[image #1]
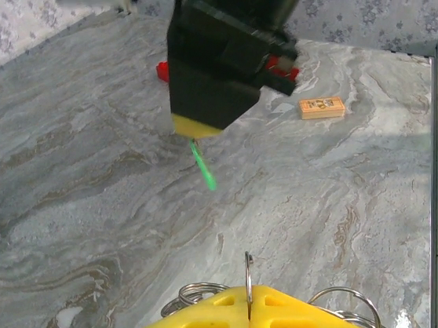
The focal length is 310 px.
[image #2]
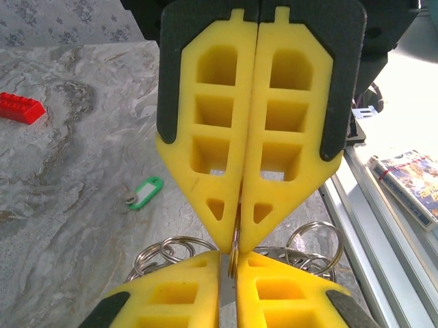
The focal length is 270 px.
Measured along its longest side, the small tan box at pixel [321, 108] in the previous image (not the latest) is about six centimetres.
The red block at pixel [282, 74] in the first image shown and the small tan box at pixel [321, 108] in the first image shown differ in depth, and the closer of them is the red block.
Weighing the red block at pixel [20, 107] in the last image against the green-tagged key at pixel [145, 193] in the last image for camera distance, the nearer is the green-tagged key.
